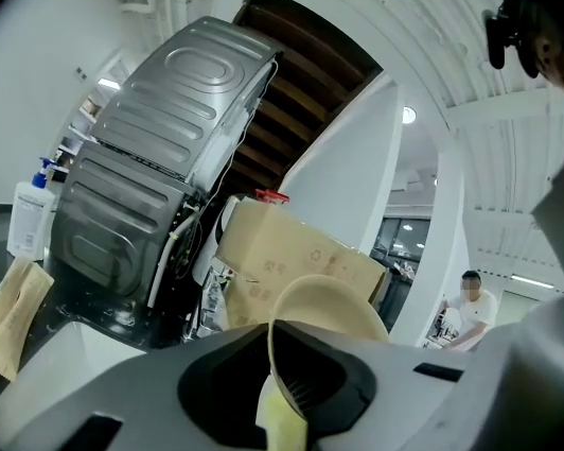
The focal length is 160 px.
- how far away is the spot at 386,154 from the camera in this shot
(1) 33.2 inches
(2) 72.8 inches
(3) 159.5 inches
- 1
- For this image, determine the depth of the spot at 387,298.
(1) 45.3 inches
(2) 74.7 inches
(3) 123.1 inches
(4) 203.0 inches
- 1
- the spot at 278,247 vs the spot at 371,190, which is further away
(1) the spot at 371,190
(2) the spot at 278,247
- 1
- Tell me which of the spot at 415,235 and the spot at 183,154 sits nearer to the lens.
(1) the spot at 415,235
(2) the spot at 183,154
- 2
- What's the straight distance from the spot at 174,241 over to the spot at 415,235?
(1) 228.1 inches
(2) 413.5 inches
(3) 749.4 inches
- 1
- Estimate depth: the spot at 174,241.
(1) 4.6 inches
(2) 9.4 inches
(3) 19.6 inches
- 3
